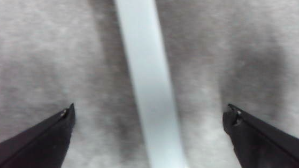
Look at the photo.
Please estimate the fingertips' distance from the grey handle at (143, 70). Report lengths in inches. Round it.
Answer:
Around 1 inch to the grey handle at (143, 70).
